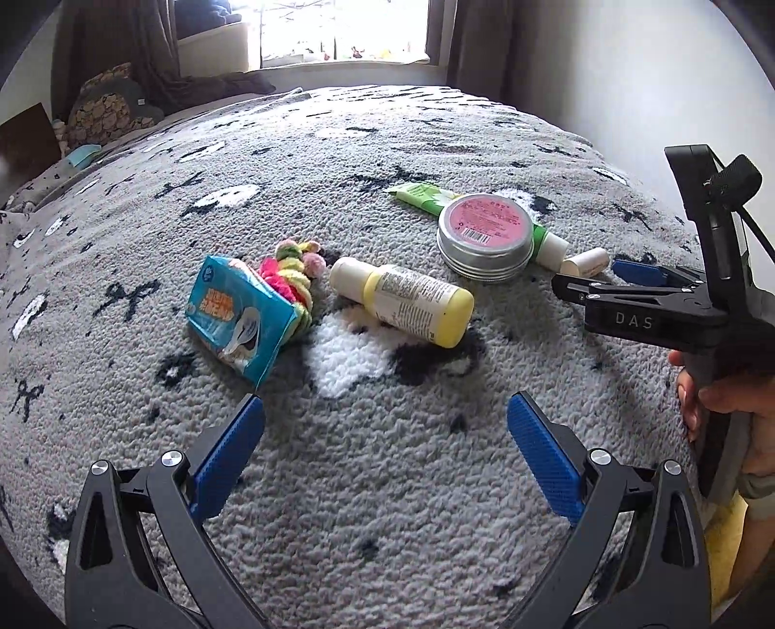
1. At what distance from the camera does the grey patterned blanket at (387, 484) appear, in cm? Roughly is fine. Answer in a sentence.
In this image, the depth of the grey patterned blanket at (387, 484) is roughly 11 cm.
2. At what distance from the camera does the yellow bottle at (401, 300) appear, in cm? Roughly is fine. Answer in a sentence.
In this image, the depth of the yellow bottle at (401, 300) is roughly 15 cm.
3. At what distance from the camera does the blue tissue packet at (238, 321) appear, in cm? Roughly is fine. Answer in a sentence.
In this image, the depth of the blue tissue packet at (238, 321) is roughly 14 cm.
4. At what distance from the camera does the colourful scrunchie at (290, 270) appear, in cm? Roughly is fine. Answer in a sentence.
In this image, the depth of the colourful scrunchie at (290, 270) is roughly 16 cm.
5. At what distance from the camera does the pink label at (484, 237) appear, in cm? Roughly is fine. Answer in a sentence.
In this image, the depth of the pink label at (484, 237) is roughly 18 cm.
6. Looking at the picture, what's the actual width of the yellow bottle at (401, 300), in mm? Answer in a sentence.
The true width of the yellow bottle at (401, 300) is 31 mm.
